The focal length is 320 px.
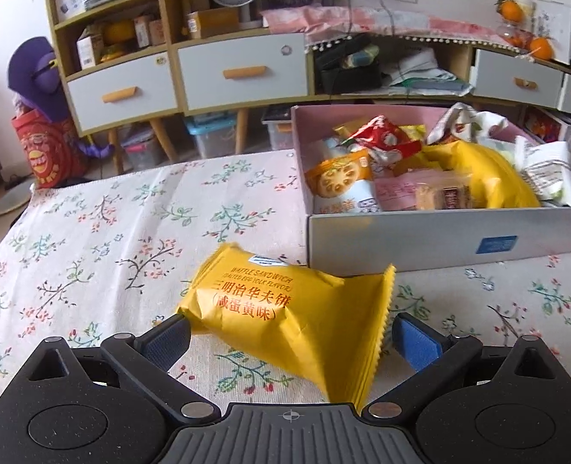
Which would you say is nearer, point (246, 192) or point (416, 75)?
point (246, 192)

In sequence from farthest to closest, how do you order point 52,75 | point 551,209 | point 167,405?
1. point 52,75
2. point 551,209
3. point 167,405

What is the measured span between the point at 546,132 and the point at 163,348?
5.250 feet

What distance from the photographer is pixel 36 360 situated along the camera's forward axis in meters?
0.068

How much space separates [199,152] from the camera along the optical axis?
102.2cm

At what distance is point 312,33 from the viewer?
0.757 m

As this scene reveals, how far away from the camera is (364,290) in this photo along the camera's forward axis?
0.136m

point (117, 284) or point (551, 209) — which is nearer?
point (551, 209)

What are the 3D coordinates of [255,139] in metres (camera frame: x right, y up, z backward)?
(-0.103, 0.313, -1.048)

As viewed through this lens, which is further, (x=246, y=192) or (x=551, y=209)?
(x=246, y=192)

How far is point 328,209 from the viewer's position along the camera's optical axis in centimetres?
19.6

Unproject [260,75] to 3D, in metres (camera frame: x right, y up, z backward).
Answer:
(-0.073, 0.443, -0.832)

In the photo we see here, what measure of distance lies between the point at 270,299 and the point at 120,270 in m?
0.143

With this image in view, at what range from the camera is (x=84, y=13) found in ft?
2.077

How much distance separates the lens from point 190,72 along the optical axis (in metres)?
0.803

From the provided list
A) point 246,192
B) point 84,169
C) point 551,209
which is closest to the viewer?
point 551,209

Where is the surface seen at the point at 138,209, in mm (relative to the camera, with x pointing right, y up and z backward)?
(-134, 21, -271)

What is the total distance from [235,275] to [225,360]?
0.050 metres

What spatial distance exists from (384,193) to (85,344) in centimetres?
21.6

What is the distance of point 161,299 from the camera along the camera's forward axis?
191 mm

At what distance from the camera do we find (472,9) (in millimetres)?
880

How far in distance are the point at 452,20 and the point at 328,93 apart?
52.8 centimetres

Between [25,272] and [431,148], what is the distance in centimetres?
37.7
